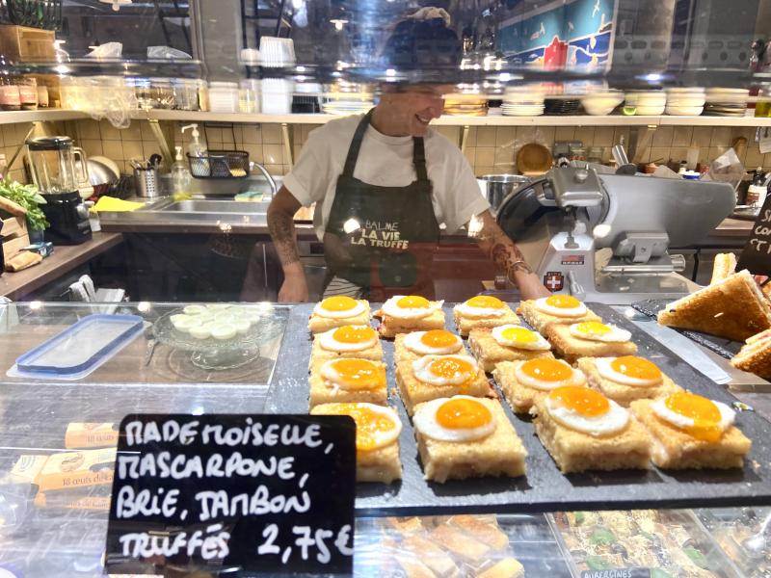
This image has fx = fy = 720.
**Of the blender and the man's white t-shirt, which one is farther from the camera?**
blender

**How far back from the lens is the smiling man (feet)? No need to be exact.**
5

**farther from camera: pixel column 736, row 47 or pixel column 332, row 318?**
pixel column 332, row 318

**i need the depth for pixel column 221, row 474
Use feet. No need to be exact.**
4

**What's the depth to pixel column 656, row 23 (feet)? No need to be exact.**
4

